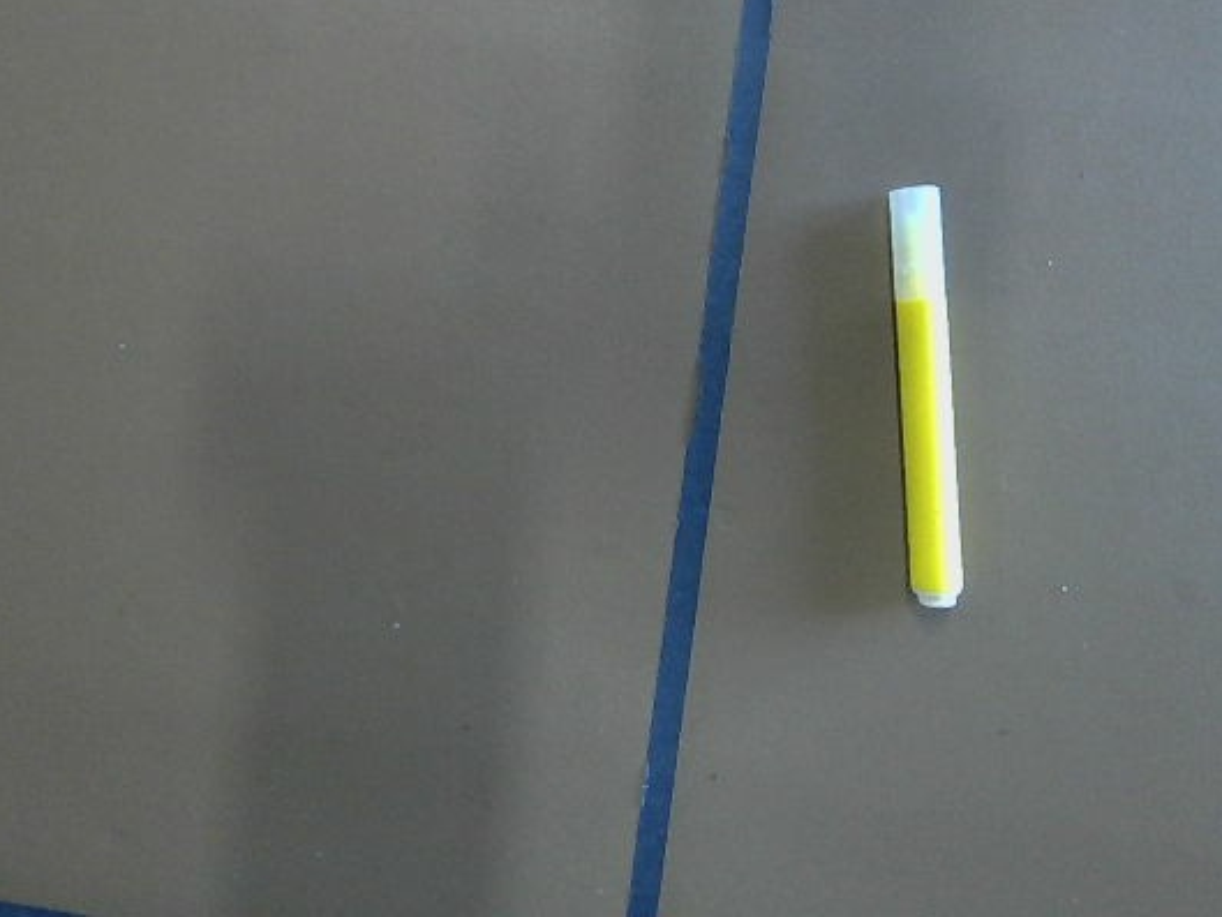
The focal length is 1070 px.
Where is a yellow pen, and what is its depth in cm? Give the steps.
Position in the image: (925, 398)
Edges: (913, 188), (937, 608)
Apparent size = sqrt((937 - 913)**2 + (608 - 188)**2) = 421 px
Real size ~ 13.2 cm
Distance = focal length * real size / apparent size = 1070 * 13.2 / 421 = 33.5 cm
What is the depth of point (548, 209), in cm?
35.0
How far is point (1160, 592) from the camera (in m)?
0.34
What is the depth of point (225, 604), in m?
0.36
